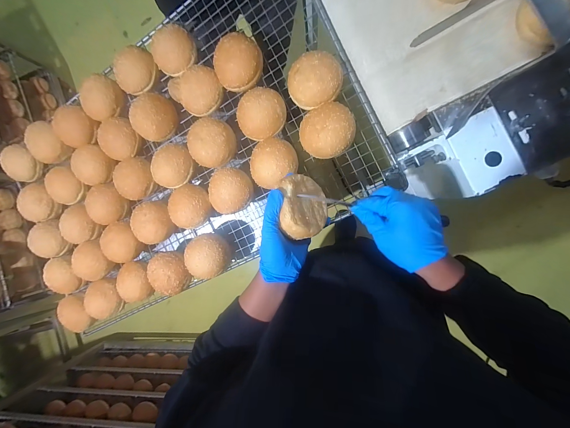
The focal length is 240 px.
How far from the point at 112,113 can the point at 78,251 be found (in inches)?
13.46

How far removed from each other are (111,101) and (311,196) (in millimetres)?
507

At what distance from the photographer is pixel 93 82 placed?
1.702 feet

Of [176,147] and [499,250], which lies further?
[499,250]

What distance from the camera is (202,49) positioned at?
0.508 metres

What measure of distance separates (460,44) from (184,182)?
55.9 cm

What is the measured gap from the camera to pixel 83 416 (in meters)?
1.004

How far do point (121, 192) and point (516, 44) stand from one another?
0.780m

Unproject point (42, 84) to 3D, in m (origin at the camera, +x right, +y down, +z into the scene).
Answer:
(-1.433, -0.764, 1.440)

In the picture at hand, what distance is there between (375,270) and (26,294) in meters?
1.669

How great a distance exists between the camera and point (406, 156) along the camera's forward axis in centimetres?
42.5

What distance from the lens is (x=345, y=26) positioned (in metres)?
0.436

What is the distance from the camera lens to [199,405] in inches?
9.89

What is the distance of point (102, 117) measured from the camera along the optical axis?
54.4cm

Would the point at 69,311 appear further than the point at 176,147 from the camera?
Yes

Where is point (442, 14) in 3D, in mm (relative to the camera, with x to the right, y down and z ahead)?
(259, -329, 401)

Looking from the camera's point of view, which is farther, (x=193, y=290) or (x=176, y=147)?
(x=193, y=290)

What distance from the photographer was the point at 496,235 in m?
1.502

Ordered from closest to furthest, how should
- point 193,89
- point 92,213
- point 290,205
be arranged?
1. point 290,205
2. point 193,89
3. point 92,213

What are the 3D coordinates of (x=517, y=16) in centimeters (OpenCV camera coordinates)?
(36.3, -30.8, 38.0)

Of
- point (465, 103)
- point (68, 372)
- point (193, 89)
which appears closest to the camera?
point (465, 103)

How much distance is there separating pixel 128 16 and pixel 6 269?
1.612 meters

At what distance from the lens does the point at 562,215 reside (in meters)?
1.343
